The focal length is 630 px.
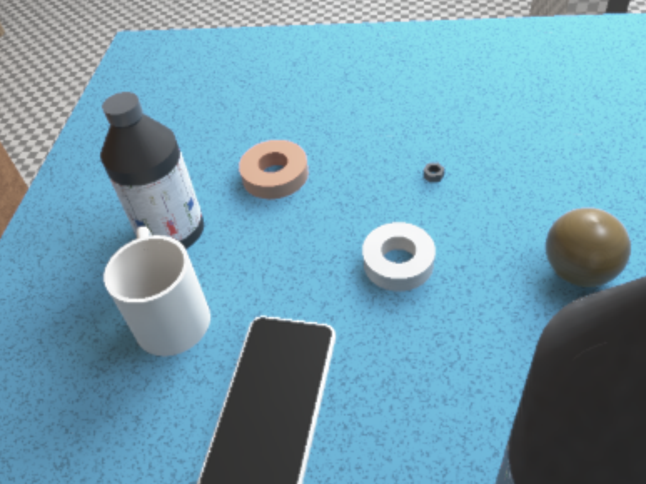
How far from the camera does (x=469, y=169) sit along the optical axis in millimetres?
650

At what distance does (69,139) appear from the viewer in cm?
74.3

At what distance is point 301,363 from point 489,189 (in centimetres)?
26.5

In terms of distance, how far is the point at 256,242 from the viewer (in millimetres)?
611

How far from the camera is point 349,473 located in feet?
1.513

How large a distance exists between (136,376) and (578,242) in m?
0.376

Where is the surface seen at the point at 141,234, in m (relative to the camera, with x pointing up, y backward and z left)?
(0.007, -0.535, 0.154)

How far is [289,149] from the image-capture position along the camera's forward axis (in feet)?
2.187

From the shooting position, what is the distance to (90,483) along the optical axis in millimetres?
474

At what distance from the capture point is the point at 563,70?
743mm

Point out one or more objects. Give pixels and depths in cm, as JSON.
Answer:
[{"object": "bottle", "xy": [643, 424], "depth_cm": 20.5}, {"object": "phone", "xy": [269, 418], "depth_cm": 48.5}]

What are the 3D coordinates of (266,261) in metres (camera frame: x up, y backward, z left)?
(-0.018, -0.595, 0.053)

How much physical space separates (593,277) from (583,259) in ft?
0.063

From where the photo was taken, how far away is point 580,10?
1422mm
